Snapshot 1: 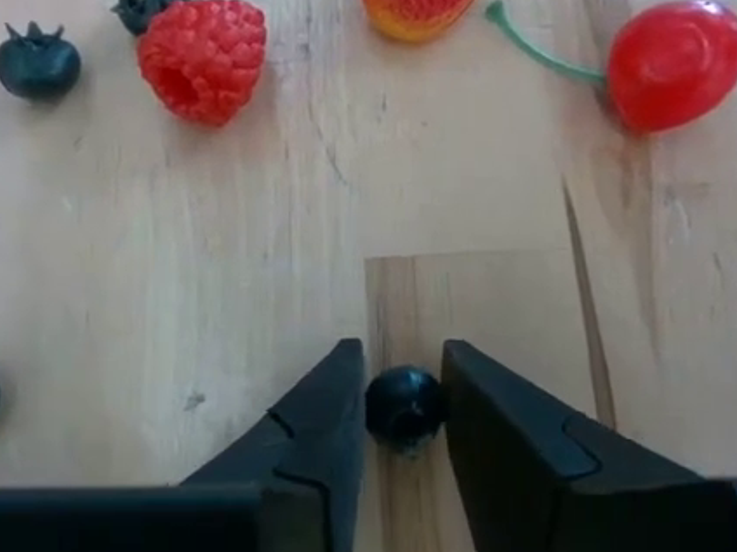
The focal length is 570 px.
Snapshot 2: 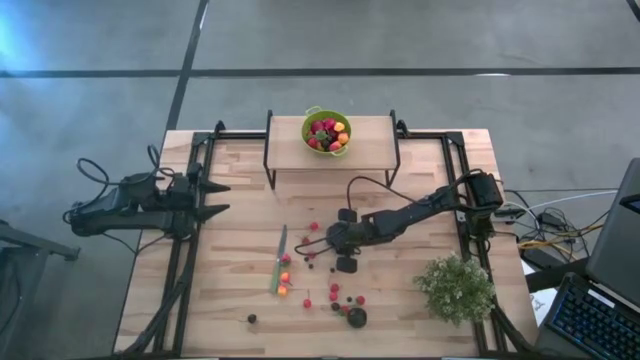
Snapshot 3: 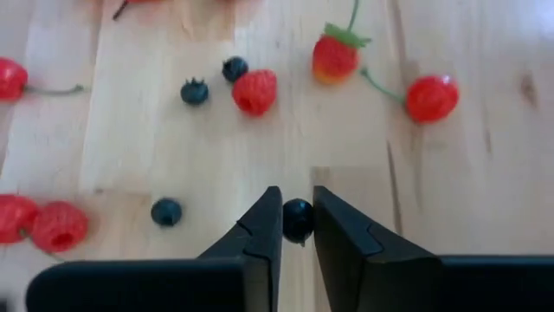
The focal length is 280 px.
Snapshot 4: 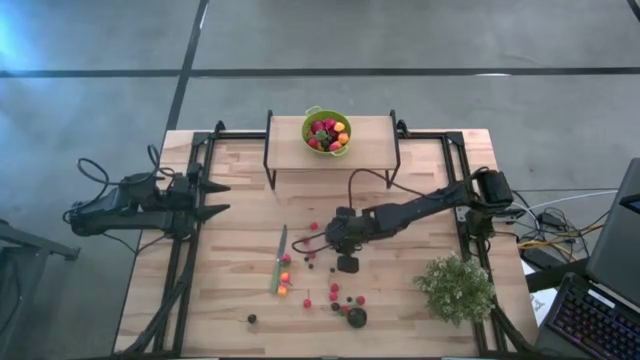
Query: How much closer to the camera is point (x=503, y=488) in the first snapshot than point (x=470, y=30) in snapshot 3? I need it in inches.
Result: 3.5 inches.
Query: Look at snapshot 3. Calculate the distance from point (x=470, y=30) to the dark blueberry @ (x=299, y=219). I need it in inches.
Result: About 6.4 inches.
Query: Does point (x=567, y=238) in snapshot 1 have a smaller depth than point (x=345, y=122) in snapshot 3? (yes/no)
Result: Yes.
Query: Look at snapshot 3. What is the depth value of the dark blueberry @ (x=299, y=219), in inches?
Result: About 4.0 inches.
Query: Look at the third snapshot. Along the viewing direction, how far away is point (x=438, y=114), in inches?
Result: About 5.8 inches.
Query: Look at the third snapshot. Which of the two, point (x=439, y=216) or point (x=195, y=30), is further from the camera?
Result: Point (x=195, y=30).
